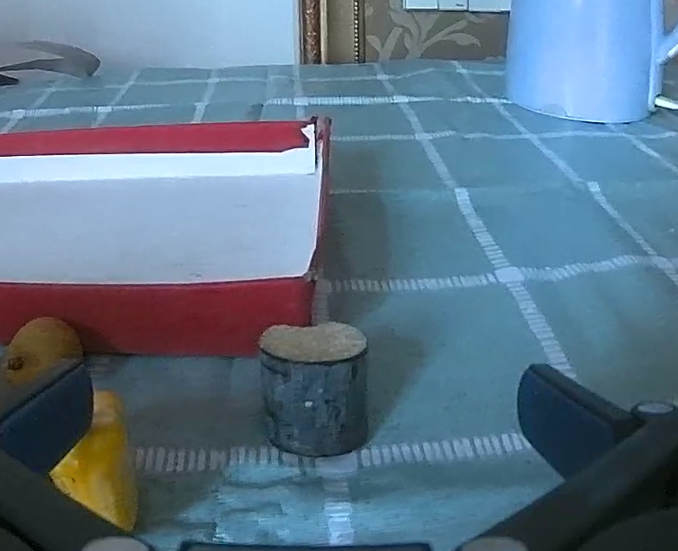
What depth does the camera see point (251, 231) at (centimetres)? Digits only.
33
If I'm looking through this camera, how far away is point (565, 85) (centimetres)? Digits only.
53
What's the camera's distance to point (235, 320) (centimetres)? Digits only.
24
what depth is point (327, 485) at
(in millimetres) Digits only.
191
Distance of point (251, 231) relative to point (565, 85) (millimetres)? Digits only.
347
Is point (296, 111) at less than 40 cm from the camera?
Nope.
